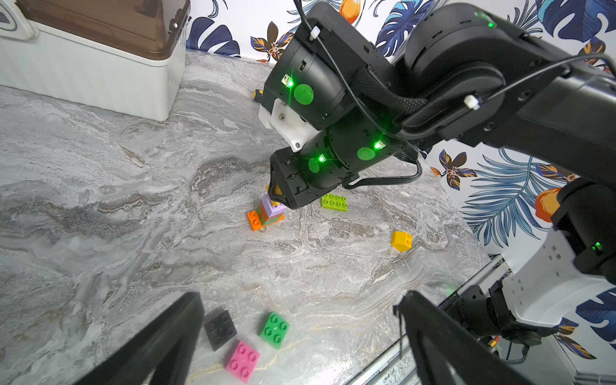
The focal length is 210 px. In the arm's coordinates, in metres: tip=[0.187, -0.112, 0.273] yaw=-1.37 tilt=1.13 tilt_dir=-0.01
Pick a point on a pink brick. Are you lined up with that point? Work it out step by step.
Pink brick: at (240, 366)
Spot straight below the gripper: (224, 330)
Error right in the picture ≈ 0.028 m
Error up in the picture ≈ -0.035 m
Picture right, in the arm's axes = (cos(yaw), sin(yaw)) = (cos(-1.37), sin(-1.37)) = (0.199, -0.980)
Picture up, in the arm's axes = (-sin(yaw), cos(yaw)) = (0.980, 0.199)
Move = error right × picture right + error up × picture up = 0.028 × (0.199, -0.980) + (-0.035) × (0.980, 0.199) = (-0.029, -0.034) m
Target = tip + move = (0.187, -0.112) + (-0.029, -0.034) = (0.158, -0.146) m
Distance to move = √((-0.029)² + (-0.034)²) = 0.045 m
Lined up (within 0.02 m)? 0.045 ≥ 0.02, so no
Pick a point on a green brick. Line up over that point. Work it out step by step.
Green brick: at (277, 328)
Spot straight below the gripper: (224, 330)
Error right in the picture ≈ 0.070 m
Error up in the picture ≈ 0.005 m
Picture right, in the arm's axes = (cos(yaw), sin(yaw)) = (cos(-1.37), sin(-1.37)) = (0.199, -0.980)
Picture up, in the arm's axes = (-sin(yaw), cos(yaw)) = (0.980, 0.199)
Move = error right × picture right + error up × picture up = 0.070 × (0.199, -0.980) + 0.005 × (0.980, 0.199) = (0.019, -0.068) m
Target = tip + move = (0.187, -0.112) + (0.019, -0.068) = (0.206, -0.180) m
Distance to move = √(0.019² + (-0.068)²) = 0.071 m
Lined up before moving (within 0.02 m)? 0.071 ≥ 0.02, so no
